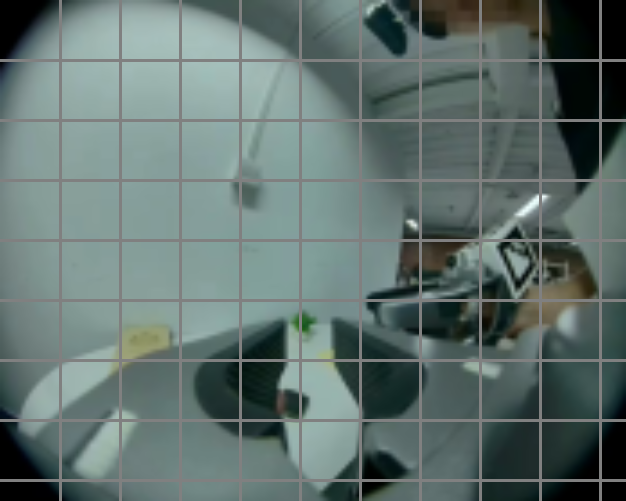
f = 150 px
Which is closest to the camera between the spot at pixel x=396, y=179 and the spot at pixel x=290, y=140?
the spot at pixel x=290, y=140

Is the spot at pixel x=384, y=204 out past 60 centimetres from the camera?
yes

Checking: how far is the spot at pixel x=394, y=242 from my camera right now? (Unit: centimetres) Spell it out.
one hundred sixty-four centimetres

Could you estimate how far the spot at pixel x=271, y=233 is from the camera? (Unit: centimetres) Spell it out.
sixty centimetres

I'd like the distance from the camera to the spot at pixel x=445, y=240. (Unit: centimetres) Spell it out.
four hundred thirty-three centimetres

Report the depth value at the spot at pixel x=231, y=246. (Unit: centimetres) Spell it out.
fifty centimetres

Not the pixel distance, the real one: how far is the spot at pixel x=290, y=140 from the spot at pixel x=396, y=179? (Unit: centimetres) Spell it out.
one hundred forty-six centimetres

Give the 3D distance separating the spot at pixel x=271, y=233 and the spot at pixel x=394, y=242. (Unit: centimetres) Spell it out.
one hundred fifty centimetres

